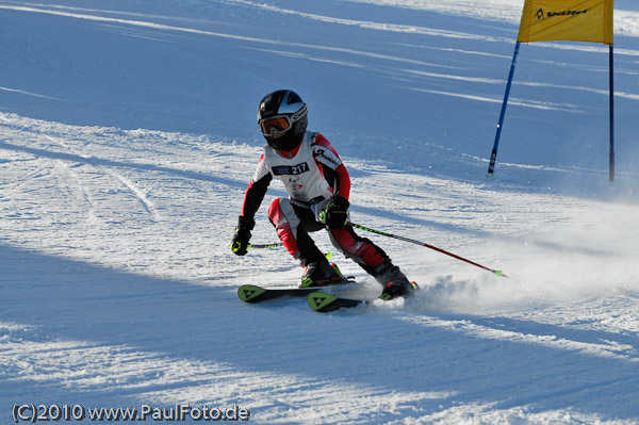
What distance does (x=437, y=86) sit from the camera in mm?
32844

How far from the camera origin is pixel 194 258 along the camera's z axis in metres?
11.1

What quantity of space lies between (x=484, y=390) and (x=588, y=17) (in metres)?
12.4

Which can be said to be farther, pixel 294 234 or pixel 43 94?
pixel 43 94

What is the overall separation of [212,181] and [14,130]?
5.28m

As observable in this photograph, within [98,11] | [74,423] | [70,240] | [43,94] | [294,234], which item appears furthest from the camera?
[98,11]

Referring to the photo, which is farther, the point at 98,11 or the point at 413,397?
the point at 98,11

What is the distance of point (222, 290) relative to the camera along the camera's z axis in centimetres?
954

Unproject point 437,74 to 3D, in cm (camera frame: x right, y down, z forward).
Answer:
(335, -394, 3612)

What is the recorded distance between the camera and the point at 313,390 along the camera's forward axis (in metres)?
6.33

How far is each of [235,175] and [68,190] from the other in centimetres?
315

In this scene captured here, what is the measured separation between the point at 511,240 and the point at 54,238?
15.1ft

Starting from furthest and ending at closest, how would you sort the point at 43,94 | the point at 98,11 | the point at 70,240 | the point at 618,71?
the point at 98,11
the point at 618,71
the point at 43,94
the point at 70,240

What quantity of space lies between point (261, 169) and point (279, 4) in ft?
182

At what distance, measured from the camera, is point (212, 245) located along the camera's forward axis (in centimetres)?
1191

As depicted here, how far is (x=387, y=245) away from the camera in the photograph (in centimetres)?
1249

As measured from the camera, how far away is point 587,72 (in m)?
38.9

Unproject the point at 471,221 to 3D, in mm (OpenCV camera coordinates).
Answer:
(1722, 97, 14391)

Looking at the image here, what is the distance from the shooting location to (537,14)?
1817cm

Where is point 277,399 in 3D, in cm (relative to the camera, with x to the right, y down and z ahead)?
(-20, 90, 612)

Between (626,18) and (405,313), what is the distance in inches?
2383

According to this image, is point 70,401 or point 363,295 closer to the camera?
point 70,401

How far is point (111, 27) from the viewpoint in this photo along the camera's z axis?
41.7 metres
